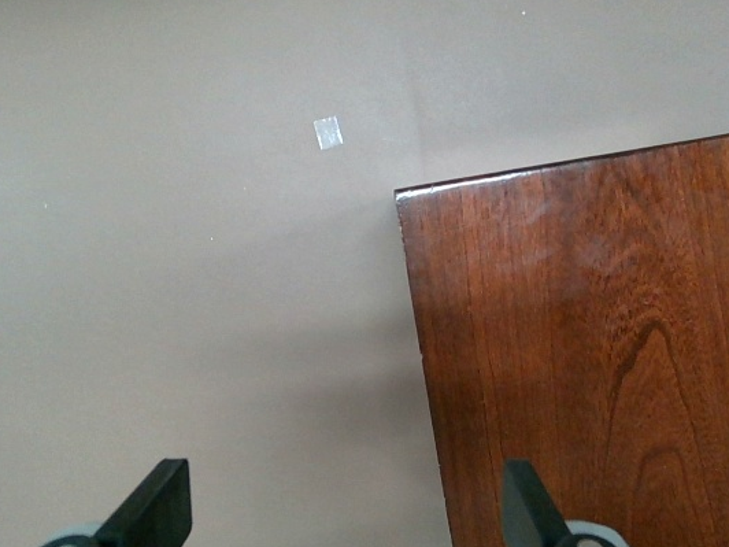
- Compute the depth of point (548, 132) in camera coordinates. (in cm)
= 53
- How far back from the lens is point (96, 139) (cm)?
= 57
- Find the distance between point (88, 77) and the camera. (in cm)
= 56
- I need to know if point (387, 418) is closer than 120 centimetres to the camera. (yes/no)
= Yes
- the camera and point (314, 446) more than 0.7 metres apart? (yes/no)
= No
